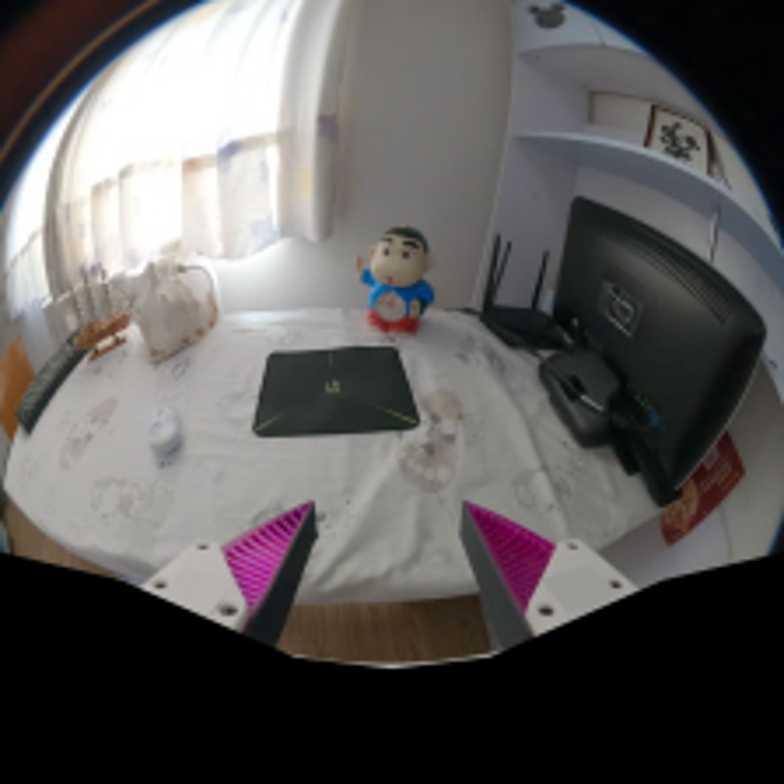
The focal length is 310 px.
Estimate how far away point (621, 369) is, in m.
0.424
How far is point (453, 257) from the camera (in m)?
0.869
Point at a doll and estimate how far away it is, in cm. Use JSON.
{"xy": [400, 278], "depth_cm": 53.9}
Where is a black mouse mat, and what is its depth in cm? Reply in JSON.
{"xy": [341, 390], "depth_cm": 50.0}
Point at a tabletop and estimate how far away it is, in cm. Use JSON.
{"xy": [211, 491], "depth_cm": 33.1}
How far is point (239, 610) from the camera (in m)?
0.060
